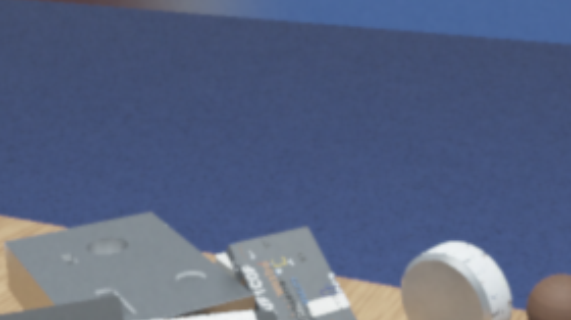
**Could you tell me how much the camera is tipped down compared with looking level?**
Approximately 18°.

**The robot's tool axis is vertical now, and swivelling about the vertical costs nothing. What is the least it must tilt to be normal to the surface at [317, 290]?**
Approximately 36°.

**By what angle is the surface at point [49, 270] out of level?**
Approximately 0°.

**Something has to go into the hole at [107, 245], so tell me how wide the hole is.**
Approximately 4cm.

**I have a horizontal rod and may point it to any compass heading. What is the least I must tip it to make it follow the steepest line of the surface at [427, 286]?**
Approximately 90°.

